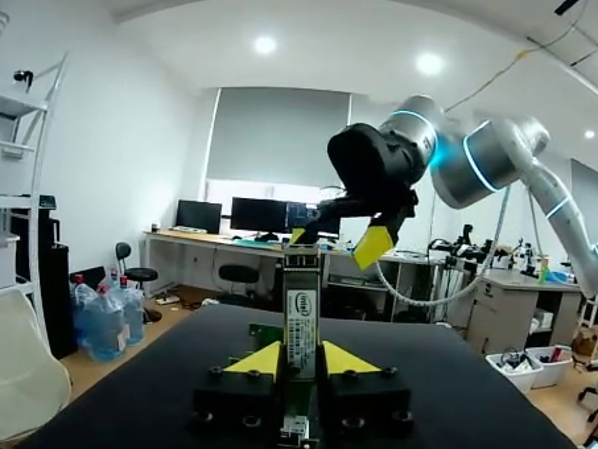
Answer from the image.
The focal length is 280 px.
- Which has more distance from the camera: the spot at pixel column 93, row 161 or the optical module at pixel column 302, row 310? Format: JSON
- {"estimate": "spot at pixel column 93, row 161"}
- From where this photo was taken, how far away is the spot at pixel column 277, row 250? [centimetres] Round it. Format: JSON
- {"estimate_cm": 242}
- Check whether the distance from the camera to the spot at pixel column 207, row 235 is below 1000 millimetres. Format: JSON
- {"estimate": false}
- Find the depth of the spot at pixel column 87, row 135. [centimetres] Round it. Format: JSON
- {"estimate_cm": 169}
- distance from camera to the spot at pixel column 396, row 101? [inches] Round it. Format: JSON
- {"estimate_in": 119}
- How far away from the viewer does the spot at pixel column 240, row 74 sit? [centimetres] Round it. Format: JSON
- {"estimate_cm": 286}
